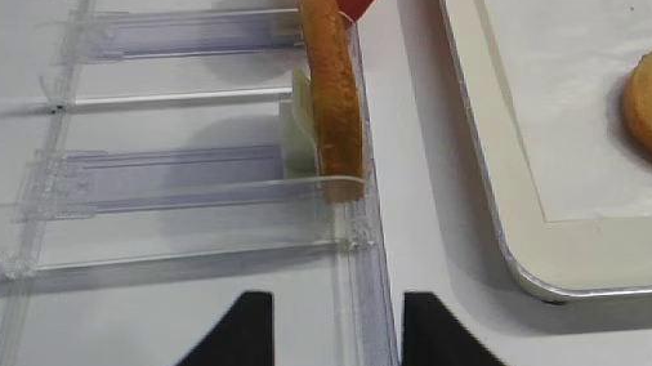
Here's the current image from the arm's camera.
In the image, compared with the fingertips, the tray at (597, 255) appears higher.
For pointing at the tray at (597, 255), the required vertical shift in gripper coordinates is down.
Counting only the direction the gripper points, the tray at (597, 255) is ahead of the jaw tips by 17.5 centimetres.
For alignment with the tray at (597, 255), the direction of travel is right.
